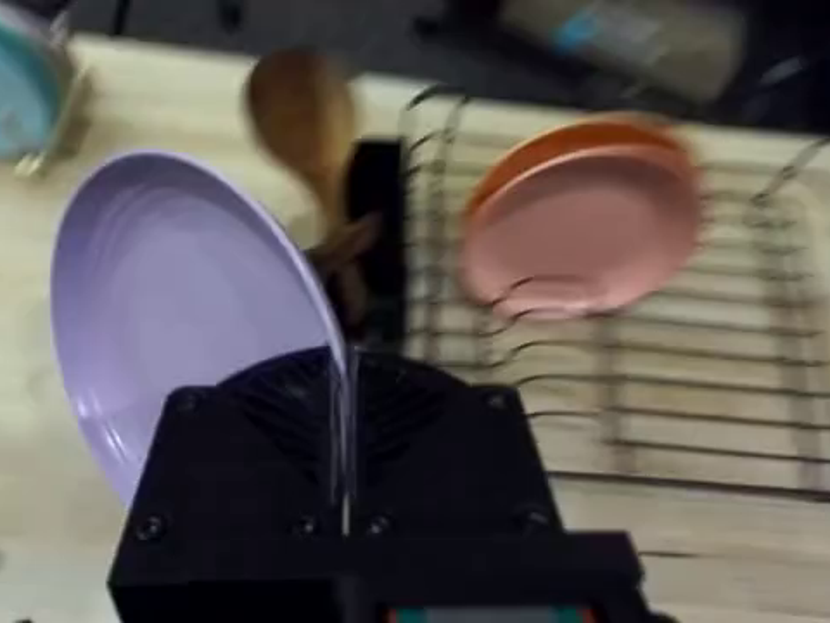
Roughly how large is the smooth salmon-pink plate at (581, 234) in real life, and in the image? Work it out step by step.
Real size ≈ 17.1 cm
Opposite edges: (463, 253), (700, 213)
Size in the image = √((700 - 463)² + (253 - 213)²) = 240 px
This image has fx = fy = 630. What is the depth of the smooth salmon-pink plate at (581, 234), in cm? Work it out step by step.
Depth = focal length · real size / size in the image = 630 · 17.1 / 240 = 44.9 cm
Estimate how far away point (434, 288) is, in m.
0.552
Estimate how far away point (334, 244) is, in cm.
29.1
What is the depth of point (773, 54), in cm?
175.8
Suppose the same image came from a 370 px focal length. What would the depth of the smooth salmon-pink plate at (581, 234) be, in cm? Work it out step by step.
Depth = focal length · real size / size in the image = 370 · 17.1 / 240 = 26.4 cm
